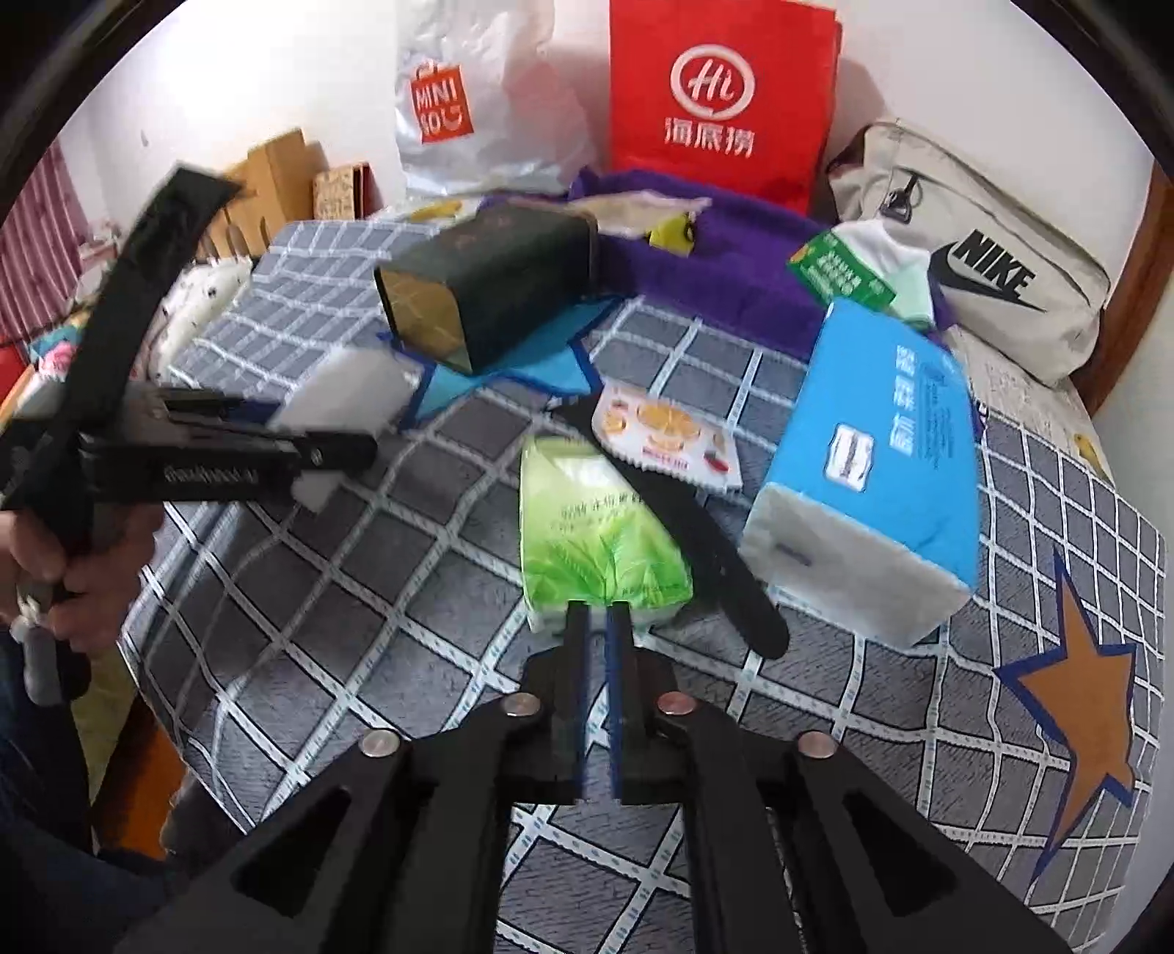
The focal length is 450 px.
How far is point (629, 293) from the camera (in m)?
0.287
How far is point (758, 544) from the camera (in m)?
0.155
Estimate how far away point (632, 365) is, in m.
0.242
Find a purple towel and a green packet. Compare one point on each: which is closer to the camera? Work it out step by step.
Purple towel: at (735, 279), depth ≈ 24.2 cm
Green packet: at (593, 544), depth ≈ 15.5 cm
Compare the depths: 15.5 < 24.2
Closer: green packet
